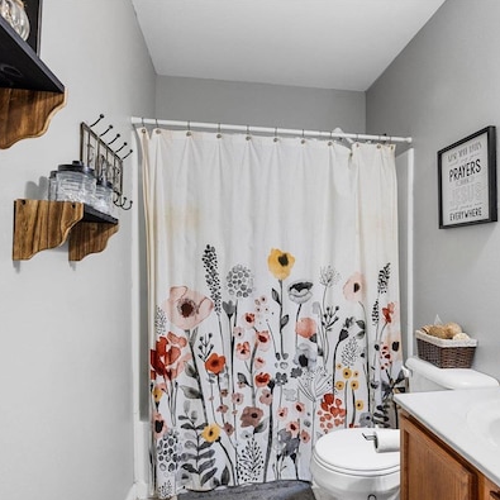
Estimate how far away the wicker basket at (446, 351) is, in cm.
176.7
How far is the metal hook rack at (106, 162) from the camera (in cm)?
156.1
